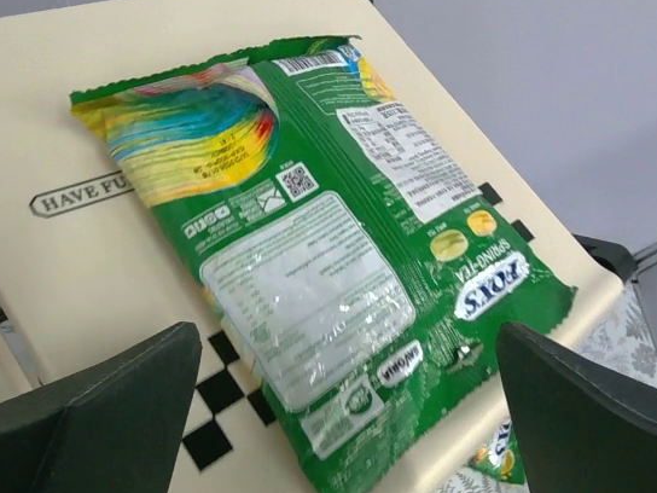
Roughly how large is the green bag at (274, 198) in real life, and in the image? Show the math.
Real span ≈ 17.2 cm
Opposite edges: (163, 72), (456, 404)
Apparent span = sqrt((456 - 163)^2 + (404 - 72)^2) = 443 px
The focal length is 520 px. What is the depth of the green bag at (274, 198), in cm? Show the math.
Depth = focal length * real span / apparent span = 520 * 17.2 / 443 = 20.2 cm
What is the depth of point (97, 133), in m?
0.197
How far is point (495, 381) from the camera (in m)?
0.203
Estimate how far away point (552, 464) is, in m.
0.107
